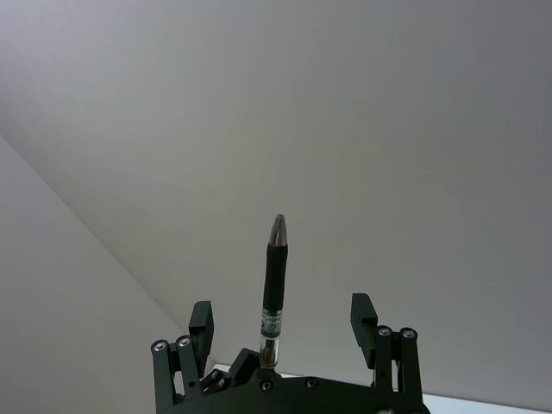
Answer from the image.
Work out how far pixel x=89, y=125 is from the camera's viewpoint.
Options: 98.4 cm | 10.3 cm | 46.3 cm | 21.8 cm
46.3 cm

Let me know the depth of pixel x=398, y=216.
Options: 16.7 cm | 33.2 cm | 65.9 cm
33.2 cm

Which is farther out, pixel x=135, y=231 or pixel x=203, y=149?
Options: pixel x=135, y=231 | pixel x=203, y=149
pixel x=135, y=231

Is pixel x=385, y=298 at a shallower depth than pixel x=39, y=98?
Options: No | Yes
Yes

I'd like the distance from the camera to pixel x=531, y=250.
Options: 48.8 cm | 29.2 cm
29.2 cm

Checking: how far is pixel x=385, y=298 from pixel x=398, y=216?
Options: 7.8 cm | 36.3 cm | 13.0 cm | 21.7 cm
13.0 cm

